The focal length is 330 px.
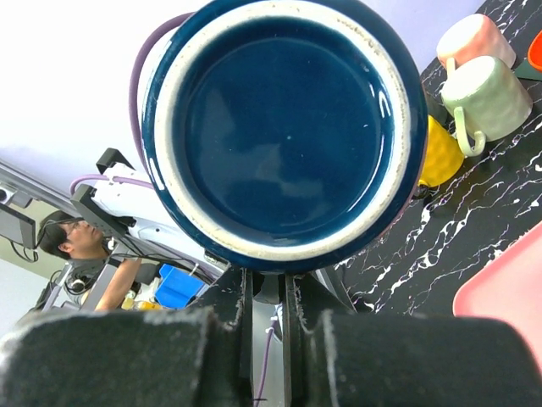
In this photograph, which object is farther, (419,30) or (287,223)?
(419,30)

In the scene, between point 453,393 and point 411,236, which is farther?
point 411,236

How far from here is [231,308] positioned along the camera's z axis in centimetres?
7.8

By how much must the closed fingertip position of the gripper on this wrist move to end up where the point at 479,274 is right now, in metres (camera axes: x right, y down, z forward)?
(0.233, 0.056, 0.220)

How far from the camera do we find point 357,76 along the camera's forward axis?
8.8cm

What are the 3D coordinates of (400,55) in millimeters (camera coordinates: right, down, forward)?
(32, -38, 83)

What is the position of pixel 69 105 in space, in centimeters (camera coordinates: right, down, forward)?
(-43.6, -21.5, 69.6)

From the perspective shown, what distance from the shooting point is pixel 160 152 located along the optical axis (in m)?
0.09

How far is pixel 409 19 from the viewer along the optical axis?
2.272ft

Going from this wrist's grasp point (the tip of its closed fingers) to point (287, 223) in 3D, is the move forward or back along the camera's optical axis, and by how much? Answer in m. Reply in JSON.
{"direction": "back", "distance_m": 0.052}

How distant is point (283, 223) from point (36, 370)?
7.2cm

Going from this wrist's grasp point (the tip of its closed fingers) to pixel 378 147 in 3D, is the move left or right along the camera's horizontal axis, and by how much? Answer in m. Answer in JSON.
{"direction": "right", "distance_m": 0.031}

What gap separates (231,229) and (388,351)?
0.07 metres

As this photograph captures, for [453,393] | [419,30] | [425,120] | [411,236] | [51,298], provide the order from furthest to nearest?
1. [419,30]
2. [51,298]
3. [411,236]
4. [425,120]
5. [453,393]

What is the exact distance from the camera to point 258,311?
0.72 m

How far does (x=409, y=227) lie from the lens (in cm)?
51.1

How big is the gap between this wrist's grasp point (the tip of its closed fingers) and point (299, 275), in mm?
48

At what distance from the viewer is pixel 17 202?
2.428 ft

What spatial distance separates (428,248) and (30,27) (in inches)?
31.70

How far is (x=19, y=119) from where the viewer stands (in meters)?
0.70

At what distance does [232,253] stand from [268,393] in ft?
1.84

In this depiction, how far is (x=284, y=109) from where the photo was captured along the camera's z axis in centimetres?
9.2

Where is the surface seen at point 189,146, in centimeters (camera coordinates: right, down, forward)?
(-2.4, -1.7, 9.3)

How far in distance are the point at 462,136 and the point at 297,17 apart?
1.475 ft

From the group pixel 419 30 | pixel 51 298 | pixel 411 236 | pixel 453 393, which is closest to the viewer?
pixel 453 393

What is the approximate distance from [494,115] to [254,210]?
47.2cm

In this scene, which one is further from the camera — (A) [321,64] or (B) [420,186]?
(B) [420,186]
